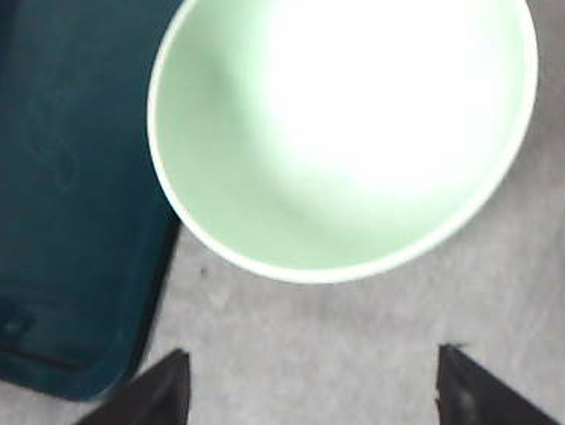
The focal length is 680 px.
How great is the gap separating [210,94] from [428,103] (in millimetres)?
88

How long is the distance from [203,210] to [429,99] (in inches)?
4.07

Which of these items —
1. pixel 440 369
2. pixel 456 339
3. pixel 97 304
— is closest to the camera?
pixel 440 369

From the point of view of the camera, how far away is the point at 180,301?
0.964 feet

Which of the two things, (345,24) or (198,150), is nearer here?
(198,150)

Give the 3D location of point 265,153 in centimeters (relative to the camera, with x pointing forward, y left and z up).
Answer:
(29.5, 0.7, 2.5)

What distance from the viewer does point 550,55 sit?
258 millimetres

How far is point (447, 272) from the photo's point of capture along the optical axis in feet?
0.836

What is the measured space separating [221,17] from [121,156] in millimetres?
86

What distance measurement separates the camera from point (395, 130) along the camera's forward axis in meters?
0.277

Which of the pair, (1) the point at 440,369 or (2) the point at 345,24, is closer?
(1) the point at 440,369

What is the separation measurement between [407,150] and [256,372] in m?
0.108

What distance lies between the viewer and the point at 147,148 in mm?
313

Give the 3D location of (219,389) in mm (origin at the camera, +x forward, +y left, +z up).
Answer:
(278, 25, -71)

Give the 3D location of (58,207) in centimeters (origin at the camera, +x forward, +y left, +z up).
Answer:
(32.3, 10.4, 0.2)

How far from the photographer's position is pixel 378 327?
260mm

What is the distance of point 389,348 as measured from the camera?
256 millimetres

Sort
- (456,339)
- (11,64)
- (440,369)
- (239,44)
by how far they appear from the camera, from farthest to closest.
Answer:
(11,64)
(239,44)
(456,339)
(440,369)

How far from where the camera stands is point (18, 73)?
35.0cm

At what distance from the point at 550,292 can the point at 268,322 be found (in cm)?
10.9

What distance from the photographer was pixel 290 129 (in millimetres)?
295

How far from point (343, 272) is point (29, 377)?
0.541 ft

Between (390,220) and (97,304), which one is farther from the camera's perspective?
(97,304)
